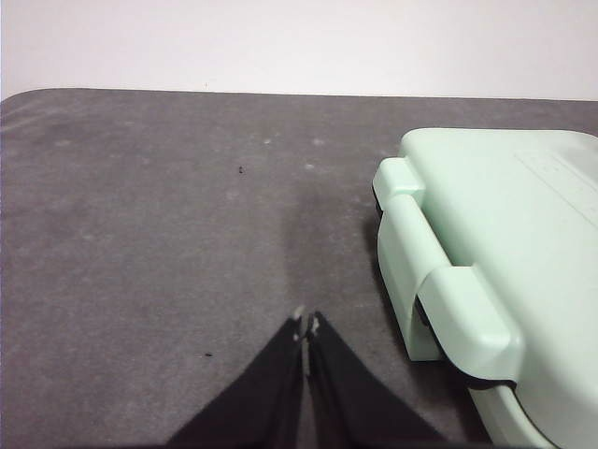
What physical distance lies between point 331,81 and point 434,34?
0.568ft

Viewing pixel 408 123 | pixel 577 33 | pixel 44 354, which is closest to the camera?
pixel 44 354

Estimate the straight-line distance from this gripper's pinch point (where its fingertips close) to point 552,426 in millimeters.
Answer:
106

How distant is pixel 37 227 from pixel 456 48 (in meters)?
0.628

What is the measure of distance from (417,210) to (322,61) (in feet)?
1.572

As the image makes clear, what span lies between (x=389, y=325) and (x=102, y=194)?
0.292 m

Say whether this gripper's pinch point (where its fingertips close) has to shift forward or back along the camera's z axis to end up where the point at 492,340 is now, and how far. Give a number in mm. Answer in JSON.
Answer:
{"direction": "forward", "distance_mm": 51}

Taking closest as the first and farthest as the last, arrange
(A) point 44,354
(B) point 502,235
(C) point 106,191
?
(B) point 502,235
(A) point 44,354
(C) point 106,191

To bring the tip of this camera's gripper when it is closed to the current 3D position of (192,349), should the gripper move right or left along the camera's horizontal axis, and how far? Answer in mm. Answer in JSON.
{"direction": "left", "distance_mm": 70}

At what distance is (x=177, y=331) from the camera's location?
0.268 metres

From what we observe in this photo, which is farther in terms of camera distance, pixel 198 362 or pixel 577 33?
pixel 577 33

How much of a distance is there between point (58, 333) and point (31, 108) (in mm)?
462

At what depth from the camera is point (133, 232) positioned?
354 mm

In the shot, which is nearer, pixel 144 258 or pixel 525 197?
pixel 525 197

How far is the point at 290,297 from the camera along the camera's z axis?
0.298 meters

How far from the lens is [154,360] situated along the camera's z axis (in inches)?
9.79

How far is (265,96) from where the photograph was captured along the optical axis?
2.241ft

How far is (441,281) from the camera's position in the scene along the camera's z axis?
20.5cm

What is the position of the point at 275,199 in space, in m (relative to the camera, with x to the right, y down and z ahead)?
(-0.030, -0.025, 0.410)

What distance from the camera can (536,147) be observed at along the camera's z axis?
1.032 feet

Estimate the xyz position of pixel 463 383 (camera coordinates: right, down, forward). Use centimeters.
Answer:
(7.0, 7.0, 18.9)

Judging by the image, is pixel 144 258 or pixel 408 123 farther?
pixel 408 123

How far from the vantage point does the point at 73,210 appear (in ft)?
1.235

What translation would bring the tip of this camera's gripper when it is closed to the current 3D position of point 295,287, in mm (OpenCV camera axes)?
(-8, 16, 184)

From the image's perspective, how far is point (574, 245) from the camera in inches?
8.31

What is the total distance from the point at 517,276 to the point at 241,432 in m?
0.163

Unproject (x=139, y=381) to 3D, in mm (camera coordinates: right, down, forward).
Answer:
(-93, 87, 237)
